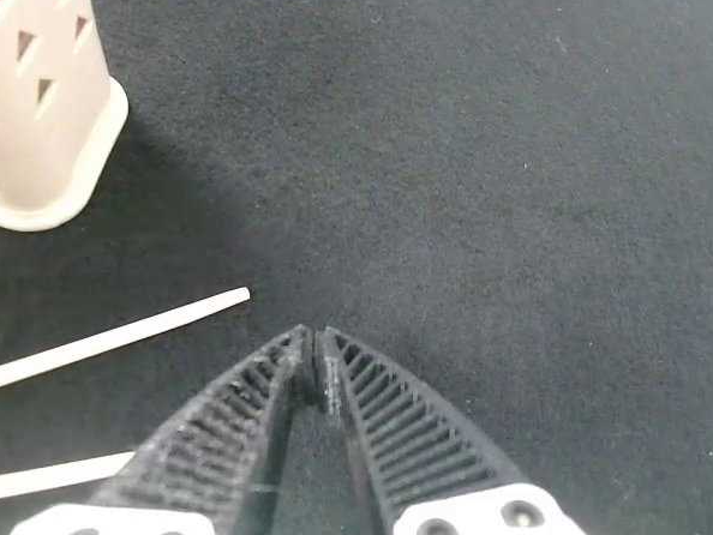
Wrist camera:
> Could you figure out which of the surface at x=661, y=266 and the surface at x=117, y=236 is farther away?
The surface at x=661, y=266
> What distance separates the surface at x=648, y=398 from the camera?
0.195 meters
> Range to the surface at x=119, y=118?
0.206 meters
